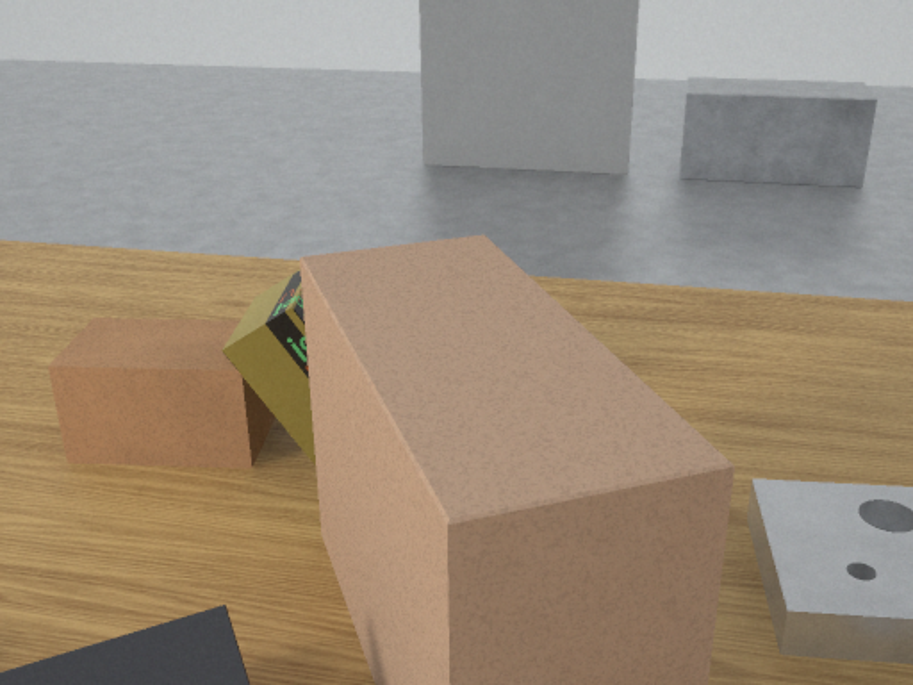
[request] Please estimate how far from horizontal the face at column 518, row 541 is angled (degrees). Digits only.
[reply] 90
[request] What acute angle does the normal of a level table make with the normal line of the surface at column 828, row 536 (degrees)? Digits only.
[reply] 0
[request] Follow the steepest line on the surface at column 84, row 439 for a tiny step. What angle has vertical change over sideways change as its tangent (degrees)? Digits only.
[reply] 90
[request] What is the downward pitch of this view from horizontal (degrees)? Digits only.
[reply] 25
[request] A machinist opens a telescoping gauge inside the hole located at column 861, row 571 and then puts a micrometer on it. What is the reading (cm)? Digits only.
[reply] 1.0
